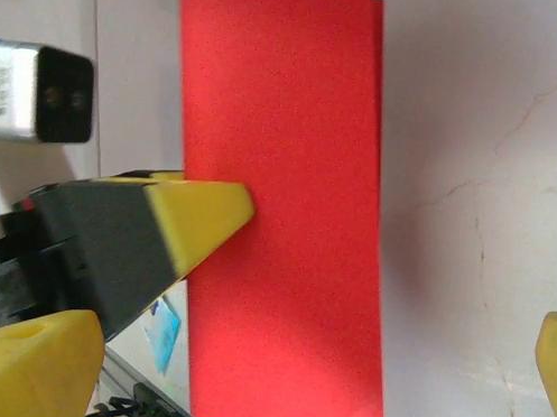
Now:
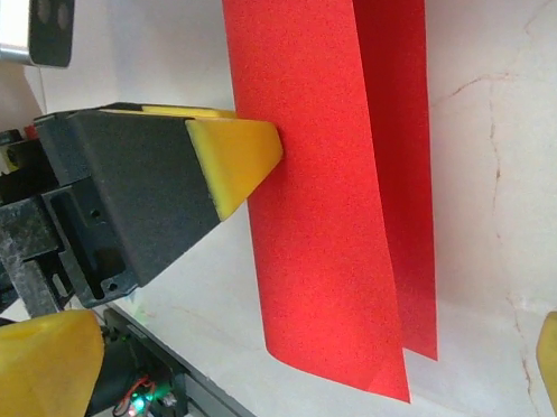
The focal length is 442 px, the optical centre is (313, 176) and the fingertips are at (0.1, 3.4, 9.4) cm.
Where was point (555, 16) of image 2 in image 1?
[514, 143]
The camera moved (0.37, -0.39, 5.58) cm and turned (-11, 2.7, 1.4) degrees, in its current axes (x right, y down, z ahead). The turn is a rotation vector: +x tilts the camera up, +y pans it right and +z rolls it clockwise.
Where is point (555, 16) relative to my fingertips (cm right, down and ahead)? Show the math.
Same point in image 1: (514, 143)
Lens distortion: small
Corrected for the turn = (514, 143) rotated by (11, -2.7, -1.4) degrees = (494, 52)
Disparity in x = 494 − 555 = -61 px
Pixels from centre = 494 − 313 = 181 px
Depth = (focal length × move right − pixels from centre × move ahead) ÷ disparity = (442 × 0.37 − 181 × 5.58) ÷ (-61) = (163.54 − 1009.98) ÷ (-61) = -846.44 ÷ (-61) = 13.9 cm
Right of the camera = (x − centre x) × depth ÷ focal length = (555 − 313) × 13.9 ÷ 442 = 7.6 cm
Down from the camera = (y − centre y) × depth ÷ focal length = (16 − 176) × 13.9 ÷ 442 = -5.0 cm
From the fingertips = (right, down, depth) − fingertips = (7.6, -5.0, 13.9) − (0.1, 3.4, 9.4) = (7.5, -8.4, 4.5) cm
Between the fingers? no
